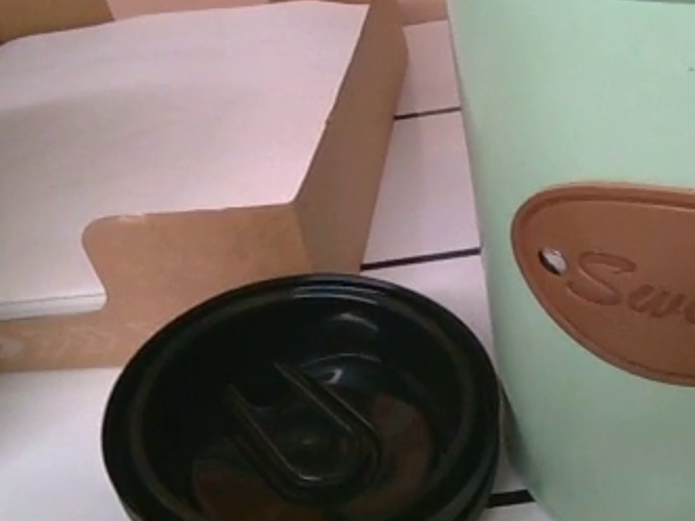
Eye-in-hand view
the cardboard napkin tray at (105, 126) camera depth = 0.341 m.
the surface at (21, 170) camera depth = 0.326 m.
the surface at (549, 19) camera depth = 0.114 m.
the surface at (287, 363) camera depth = 0.223 m.
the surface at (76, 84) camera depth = 0.375 m.
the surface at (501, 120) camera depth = 0.135 m.
